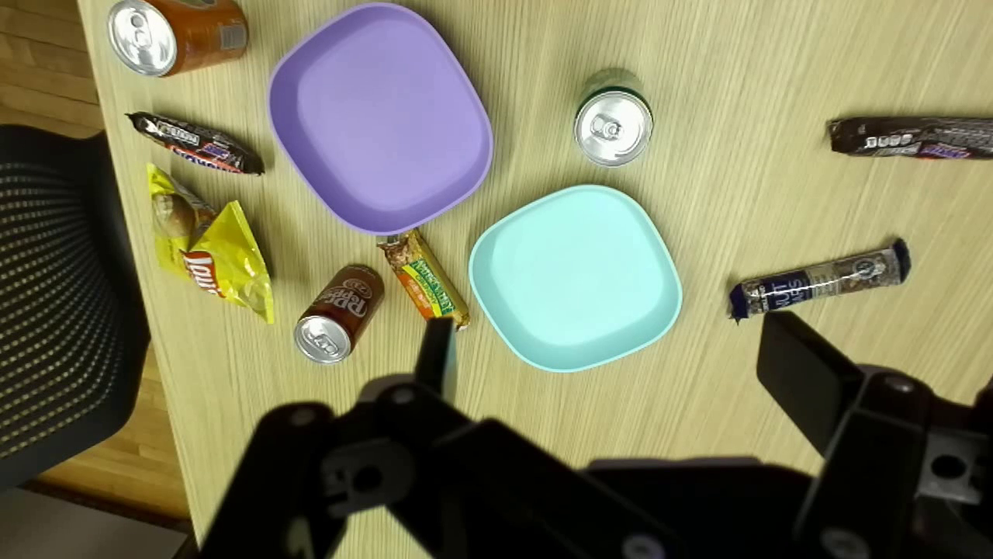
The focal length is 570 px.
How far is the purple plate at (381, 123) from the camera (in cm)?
47.9
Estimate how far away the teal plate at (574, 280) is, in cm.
59.3
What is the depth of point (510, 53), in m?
0.48
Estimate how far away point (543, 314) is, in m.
0.59
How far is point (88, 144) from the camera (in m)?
0.82
